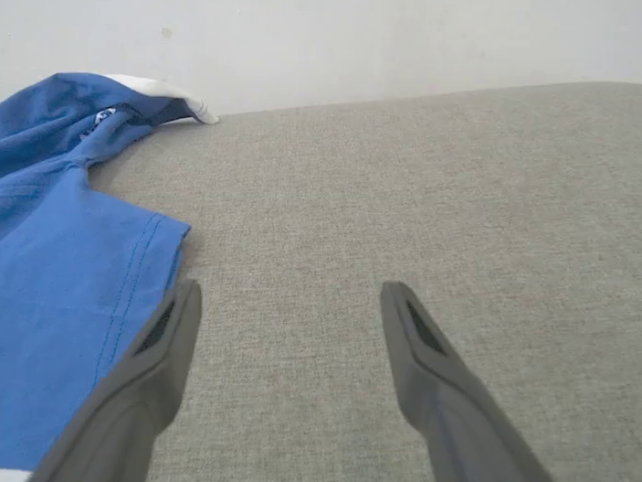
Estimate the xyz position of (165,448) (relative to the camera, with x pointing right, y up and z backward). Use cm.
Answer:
(-5.6, -7.5, -15.5)

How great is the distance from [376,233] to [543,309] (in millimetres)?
89

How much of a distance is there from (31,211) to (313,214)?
0.568 ft

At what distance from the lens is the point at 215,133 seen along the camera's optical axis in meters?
0.380

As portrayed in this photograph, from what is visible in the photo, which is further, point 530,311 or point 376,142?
point 376,142

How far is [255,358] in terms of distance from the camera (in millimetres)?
185

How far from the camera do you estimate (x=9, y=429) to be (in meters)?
0.159

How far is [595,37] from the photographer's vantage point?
504mm

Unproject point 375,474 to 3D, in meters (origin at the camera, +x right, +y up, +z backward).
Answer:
(0.019, -0.080, -0.150)

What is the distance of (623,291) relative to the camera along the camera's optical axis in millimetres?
207

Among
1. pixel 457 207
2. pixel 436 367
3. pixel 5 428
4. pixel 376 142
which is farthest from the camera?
pixel 376 142

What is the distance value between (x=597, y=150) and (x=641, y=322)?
15.6cm

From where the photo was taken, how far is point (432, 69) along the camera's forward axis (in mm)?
503

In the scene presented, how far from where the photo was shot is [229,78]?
0.477m

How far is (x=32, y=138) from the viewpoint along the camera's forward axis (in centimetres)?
33.7

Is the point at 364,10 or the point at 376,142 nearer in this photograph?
the point at 376,142

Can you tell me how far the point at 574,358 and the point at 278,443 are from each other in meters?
0.122
